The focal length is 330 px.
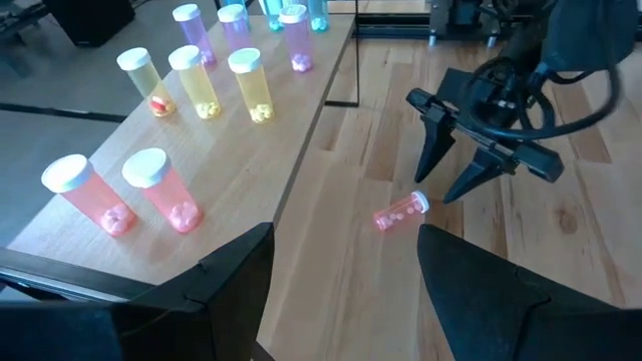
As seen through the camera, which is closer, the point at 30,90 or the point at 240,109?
the point at 240,109

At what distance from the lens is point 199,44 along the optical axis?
14.51 inches

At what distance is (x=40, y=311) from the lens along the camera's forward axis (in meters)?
0.03

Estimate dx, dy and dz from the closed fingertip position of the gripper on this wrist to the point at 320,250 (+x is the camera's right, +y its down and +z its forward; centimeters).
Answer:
(-1.3, 5.9, 27.0)

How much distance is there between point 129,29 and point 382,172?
341.3 centimetres

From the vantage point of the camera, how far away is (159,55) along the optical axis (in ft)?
8.44

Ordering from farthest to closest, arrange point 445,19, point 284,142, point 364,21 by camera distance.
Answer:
point 364,21
point 445,19
point 284,142

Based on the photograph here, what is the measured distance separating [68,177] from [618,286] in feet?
1.56

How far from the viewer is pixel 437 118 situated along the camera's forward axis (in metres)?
0.35

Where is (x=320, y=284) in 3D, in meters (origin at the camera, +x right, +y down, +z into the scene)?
(-0.003, 0.111, 0.356)

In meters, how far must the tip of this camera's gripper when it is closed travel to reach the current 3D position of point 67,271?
0.18

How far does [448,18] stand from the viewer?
625 mm

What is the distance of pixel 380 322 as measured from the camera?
326 mm

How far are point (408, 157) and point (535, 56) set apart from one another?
0.622ft

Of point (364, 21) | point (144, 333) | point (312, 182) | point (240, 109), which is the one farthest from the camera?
point (364, 21)

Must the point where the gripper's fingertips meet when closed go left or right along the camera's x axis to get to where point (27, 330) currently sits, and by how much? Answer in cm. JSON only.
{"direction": "left", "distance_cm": 4.2}

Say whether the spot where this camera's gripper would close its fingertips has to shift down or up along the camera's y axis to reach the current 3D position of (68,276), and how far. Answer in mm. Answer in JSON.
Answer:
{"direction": "down", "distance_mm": 36}

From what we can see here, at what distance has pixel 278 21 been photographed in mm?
415

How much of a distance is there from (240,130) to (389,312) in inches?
9.16

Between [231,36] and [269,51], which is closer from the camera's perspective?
[231,36]

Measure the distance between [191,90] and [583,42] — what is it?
1.108 ft

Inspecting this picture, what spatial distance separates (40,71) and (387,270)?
3.41 metres

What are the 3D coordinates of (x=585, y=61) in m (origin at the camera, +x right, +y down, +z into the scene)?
(0.218, -0.101, 0.267)

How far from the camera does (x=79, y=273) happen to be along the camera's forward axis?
18.9cm

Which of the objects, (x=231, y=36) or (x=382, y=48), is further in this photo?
(x=382, y=48)

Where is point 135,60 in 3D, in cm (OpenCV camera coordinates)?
(-16.7, -10.9, 28.7)

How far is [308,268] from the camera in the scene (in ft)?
1.21
